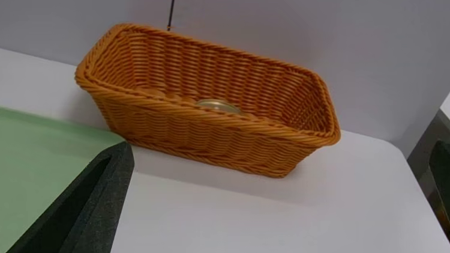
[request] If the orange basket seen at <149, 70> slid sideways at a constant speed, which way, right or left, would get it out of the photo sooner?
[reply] Left.
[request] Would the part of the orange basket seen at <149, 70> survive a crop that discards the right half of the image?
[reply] Yes.
